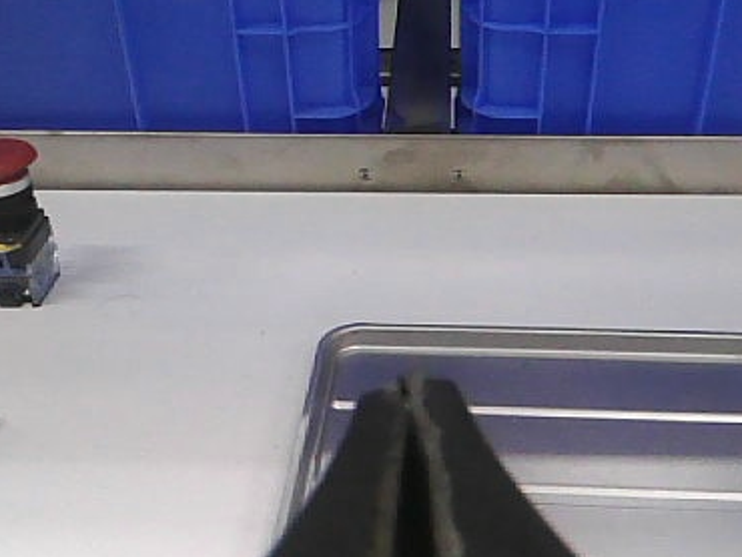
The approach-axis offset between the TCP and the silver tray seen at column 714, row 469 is 21.5 centimeters.
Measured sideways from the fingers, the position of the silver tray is 11.7 centimeters right.
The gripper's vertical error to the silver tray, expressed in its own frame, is 15.8 centimeters down.
